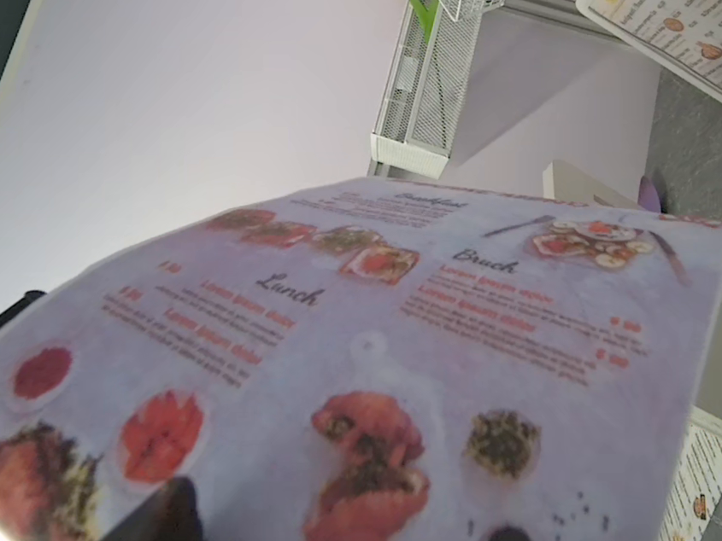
Query: What's the range from the camera to the held menu near column 377, row 398? Answer in centimeters. Roughly is fine. Number only.
Result: 11
Query: Along the viewing direction, how far away is pixel column 143, row 253? Answer in centimeters. Roughly is fine. Number only.
Result: 16
Query: please estimate depth for pixel column 669, row 467
Answer in centimeters. Roughly is fine. Number only.
Result: 9
Query: which is deeper pixel column 580, row 449 or pixel column 362, row 136
Result: pixel column 362, row 136
Query: Pixel column 71, row 1: less than 200 cm from camera?
Result: Yes.
Query: Distance of pixel column 261, row 283 relative to the held menu near column 377, row 398? Answer in centimeters. Roughly is fine. Number only.
Result: 4
Query: How far does the camera sit from pixel column 77, row 187? Answer in centimeters. Roughly is fine. Number only.
Result: 91
